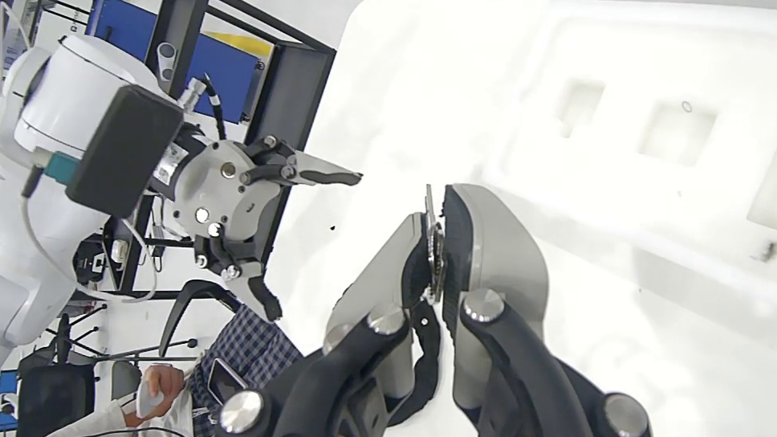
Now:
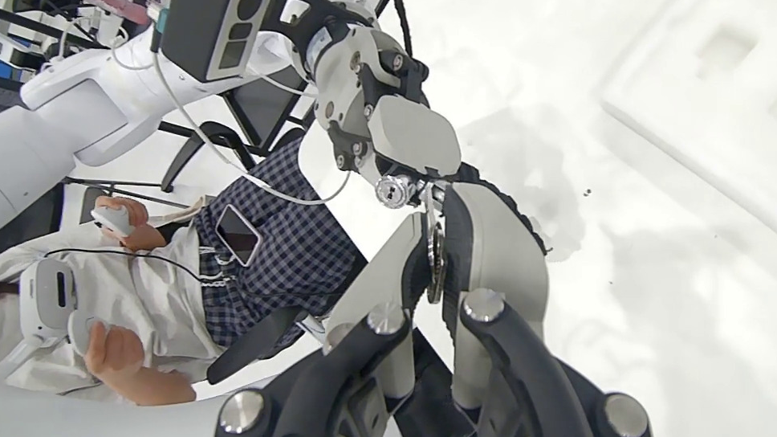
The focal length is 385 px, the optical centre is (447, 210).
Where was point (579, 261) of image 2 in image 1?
hidden
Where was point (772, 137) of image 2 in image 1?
[651, 175]
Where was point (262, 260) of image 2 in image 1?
hidden
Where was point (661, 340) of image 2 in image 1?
hidden
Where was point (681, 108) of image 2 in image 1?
[557, 171]
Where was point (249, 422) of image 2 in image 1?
on the gripper
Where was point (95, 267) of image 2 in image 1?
out of view
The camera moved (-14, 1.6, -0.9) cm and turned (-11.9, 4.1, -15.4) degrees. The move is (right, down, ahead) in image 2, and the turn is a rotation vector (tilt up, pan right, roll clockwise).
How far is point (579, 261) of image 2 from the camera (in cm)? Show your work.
Match in image 1: hidden, so can't triangulate
Depth by eye ≈ 44.8 cm
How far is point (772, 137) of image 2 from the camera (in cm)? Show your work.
Match in image 1: (651, 175)
Lens distortion: too large to triangulate
Depth by eye ≈ 33.9 cm
